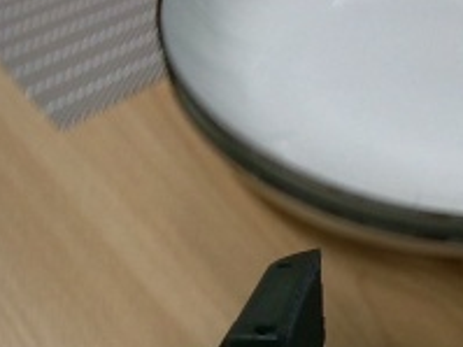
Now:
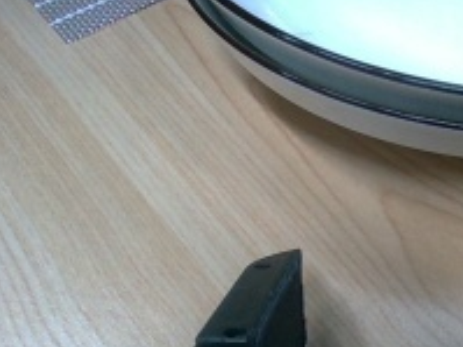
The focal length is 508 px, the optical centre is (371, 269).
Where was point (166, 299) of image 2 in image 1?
out of view
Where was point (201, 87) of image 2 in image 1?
[190, 175]
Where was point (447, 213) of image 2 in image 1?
[416, 293]
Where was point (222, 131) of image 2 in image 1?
[211, 218]
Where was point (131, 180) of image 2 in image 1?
[129, 267]
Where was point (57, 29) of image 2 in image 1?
[49, 118]
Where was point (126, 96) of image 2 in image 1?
[120, 184]
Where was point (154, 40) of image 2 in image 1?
[144, 129]
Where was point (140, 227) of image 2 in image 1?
[141, 312]
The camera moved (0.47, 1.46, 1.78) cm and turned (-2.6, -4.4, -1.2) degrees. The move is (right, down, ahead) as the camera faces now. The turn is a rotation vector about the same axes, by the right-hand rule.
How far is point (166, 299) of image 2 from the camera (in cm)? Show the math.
Match in image 1: out of view, so can't triangulate
Depth ≈ 11.4 cm
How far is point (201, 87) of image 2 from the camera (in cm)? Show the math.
Match in image 1: (190, 175)
Lens distortion: small
Corrected for the turn = (190, 175) rotated by (2.6, 4.4, 1.2) degrees = (234, 150)
Parallax in y = 150 - 87 = 63 px
Pixels from centre = 150 - 269 = -119 px
Depth = (focal length * move down - pixels from centre * move ahead) / parallax = (508 * 1.46 - (-119) * 1.78) / 63 = (741.68 - (-211.82)) / 63 = 953.5 / 63 = 15.1 cm
